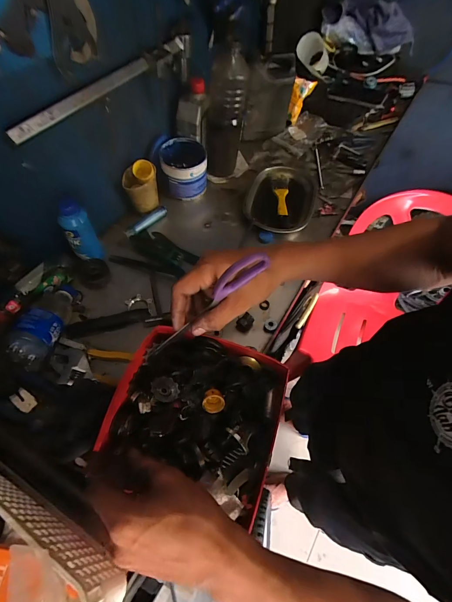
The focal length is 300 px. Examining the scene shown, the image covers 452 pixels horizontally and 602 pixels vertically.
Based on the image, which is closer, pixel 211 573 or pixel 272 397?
pixel 211 573

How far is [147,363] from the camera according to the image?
426 mm

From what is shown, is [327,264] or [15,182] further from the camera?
[15,182]

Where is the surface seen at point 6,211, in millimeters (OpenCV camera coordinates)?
(-330, -134, 453)

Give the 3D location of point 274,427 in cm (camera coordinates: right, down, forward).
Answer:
(6.6, 17.0, 40.4)

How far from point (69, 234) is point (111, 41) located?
0.352m

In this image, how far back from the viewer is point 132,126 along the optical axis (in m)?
0.610

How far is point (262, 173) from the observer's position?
0.757 meters

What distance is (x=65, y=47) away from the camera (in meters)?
0.400

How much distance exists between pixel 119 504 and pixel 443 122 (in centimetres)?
135.8

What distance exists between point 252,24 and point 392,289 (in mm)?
732

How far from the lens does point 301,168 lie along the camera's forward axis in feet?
2.554

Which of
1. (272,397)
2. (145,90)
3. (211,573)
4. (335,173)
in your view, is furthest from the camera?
(335,173)

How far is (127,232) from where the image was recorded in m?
0.627

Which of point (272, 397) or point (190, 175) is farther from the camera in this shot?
point (190, 175)

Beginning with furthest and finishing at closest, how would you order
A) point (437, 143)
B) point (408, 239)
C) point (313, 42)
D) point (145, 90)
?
point (437, 143), point (313, 42), point (145, 90), point (408, 239)

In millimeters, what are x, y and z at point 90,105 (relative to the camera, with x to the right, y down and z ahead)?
(-205, -296, 457)

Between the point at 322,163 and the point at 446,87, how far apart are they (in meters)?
0.570

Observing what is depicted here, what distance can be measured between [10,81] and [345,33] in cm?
101.7

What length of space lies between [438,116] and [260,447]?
1.205 meters

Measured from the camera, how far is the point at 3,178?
1.393 feet

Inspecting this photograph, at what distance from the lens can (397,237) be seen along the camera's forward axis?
359mm

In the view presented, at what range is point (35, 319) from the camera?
0.466 m
